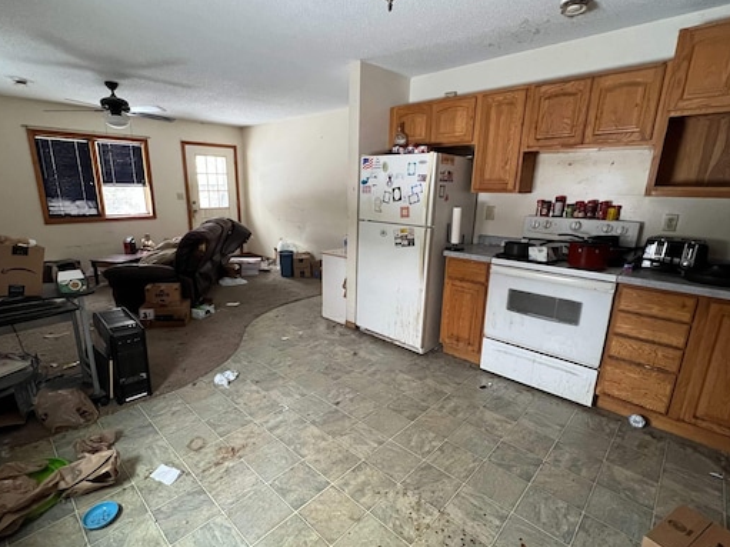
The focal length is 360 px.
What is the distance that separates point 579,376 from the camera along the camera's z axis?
251 centimetres

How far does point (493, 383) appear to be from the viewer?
2.80 m

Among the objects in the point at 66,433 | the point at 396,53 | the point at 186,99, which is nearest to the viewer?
the point at 66,433

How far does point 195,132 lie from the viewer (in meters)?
6.14

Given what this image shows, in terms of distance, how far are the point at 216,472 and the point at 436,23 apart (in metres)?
2.94

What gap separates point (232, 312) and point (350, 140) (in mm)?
2306

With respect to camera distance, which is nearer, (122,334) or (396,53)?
(122,334)

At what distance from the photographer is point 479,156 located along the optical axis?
3026 millimetres

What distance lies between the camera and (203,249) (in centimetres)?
391

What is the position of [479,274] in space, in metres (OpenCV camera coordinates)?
(0.89, 0.01, 2.91)

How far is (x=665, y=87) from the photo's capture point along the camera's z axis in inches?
88.4

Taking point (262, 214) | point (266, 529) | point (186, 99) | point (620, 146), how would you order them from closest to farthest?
point (266, 529) < point (620, 146) < point (186, 99) < point (262, 214)

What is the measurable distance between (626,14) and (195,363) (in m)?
3.81

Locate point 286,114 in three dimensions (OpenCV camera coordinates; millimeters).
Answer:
(-1228, -2436, 5554)

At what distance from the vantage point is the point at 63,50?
2804 millimetres

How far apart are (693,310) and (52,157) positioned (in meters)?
6.89

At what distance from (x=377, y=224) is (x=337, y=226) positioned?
240 centimetres

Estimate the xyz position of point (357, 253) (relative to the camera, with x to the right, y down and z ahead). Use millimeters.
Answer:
(-82, -192, 3524)

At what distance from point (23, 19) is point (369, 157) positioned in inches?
99.1

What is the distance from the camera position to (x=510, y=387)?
275 centimetres

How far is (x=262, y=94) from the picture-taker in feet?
14.1

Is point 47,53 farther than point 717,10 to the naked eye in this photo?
Yes

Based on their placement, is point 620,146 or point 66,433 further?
point 620,146
